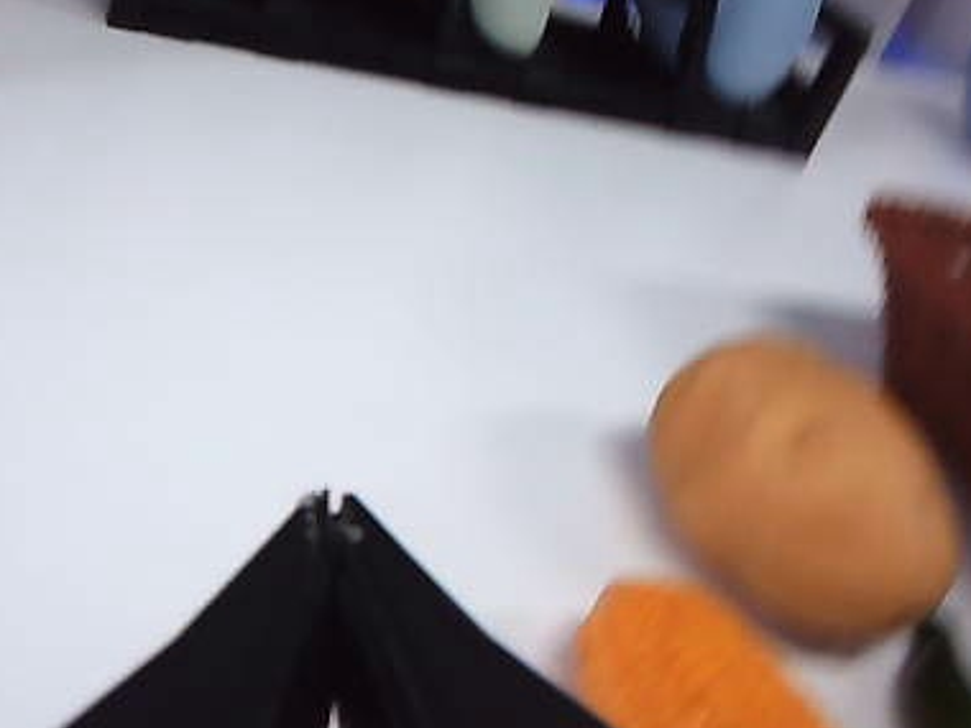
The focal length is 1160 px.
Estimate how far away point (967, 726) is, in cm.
28.8
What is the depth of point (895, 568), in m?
0.286
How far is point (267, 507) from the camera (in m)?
0.300
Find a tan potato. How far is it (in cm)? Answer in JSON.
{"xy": [798, 476], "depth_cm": 29.2}
